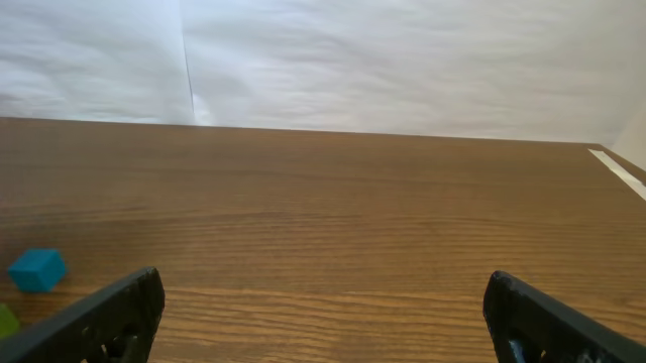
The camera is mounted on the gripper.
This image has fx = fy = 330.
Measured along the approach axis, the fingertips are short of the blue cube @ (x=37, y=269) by 0.141 m.
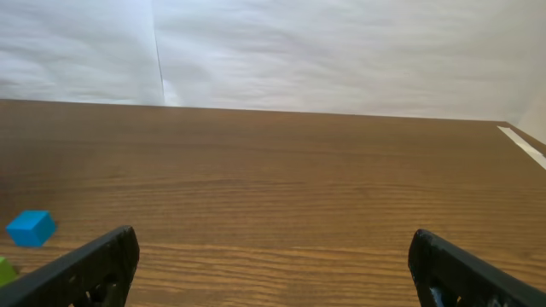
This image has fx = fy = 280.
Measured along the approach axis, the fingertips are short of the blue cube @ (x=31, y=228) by 0.141 m.
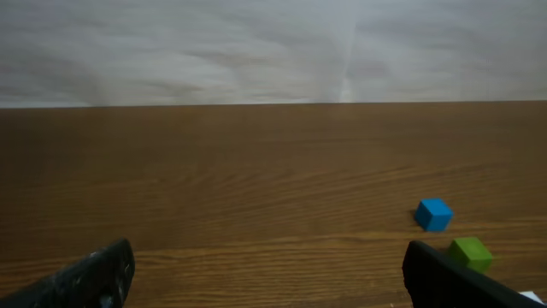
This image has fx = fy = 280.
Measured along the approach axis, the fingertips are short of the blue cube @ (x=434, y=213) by 0.192 m.
